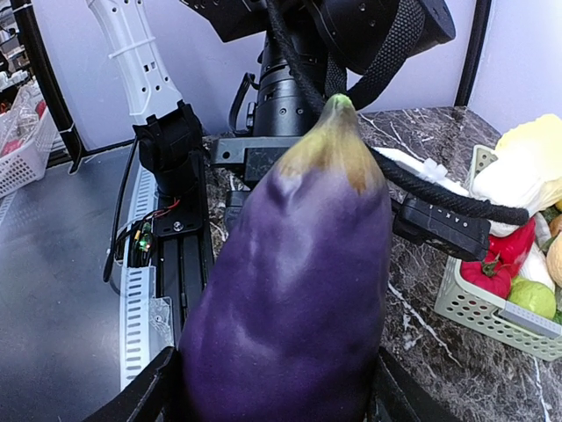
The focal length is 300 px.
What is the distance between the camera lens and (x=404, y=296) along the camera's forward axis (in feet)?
1.082

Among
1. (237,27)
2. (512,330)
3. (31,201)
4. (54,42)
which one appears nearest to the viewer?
(237,27)

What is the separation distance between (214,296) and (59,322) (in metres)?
0.375

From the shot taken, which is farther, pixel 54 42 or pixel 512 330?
pixel 54 42

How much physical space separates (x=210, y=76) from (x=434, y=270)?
525mm

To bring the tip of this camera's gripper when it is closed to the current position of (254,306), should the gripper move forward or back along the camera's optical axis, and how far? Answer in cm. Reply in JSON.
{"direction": "back", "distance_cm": 2.1}

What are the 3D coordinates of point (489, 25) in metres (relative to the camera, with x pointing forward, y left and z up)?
(0.539, -0.566, 0.487)

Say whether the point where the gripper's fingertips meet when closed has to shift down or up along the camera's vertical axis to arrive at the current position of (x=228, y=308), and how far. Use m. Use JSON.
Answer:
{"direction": "up", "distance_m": 0.027}

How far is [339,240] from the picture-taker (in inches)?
2.85

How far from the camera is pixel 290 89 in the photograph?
0.154m

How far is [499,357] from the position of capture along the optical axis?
0.839 ft

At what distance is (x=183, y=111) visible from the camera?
0.367 metres

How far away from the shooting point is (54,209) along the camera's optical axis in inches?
18.33

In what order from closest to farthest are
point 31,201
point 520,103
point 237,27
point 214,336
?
point 214,336 → point 237,27 → point 31,201 → point 520,103

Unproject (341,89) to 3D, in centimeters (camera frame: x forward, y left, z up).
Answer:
(15.6, -3.8, 6.8)

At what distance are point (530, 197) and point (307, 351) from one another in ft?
1.079

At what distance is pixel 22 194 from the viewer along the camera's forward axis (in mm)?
509

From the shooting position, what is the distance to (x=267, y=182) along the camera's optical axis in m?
0.082

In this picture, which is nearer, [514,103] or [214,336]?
[214,336]

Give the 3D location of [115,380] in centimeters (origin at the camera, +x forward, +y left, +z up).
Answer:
(26.7, 17.5, -18.7)

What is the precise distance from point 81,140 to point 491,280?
30.27 inches

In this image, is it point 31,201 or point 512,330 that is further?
point 31,201

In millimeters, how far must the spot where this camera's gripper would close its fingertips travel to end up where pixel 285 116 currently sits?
117

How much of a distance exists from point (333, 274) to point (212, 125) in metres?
0.616

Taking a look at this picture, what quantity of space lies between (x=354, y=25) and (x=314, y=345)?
0.139m

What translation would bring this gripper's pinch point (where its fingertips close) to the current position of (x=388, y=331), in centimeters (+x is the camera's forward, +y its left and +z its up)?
(20.8, -12.9, -8.2)

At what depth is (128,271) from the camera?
1.220ft
